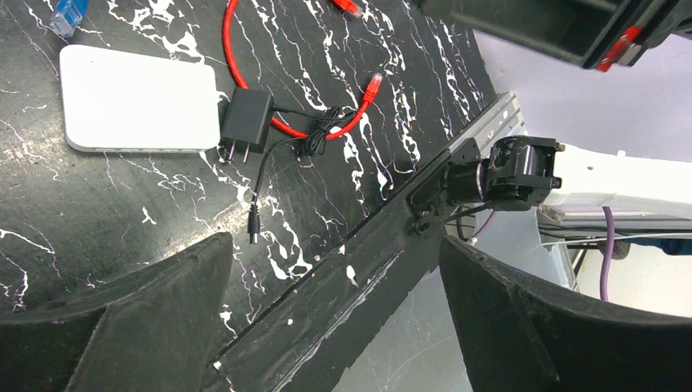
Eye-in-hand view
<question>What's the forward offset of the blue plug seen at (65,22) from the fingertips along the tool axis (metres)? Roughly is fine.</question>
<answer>It's 0.14 metres.</answer>
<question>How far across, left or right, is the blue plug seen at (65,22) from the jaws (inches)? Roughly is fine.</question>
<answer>Maybe 7 inches left.</answer>
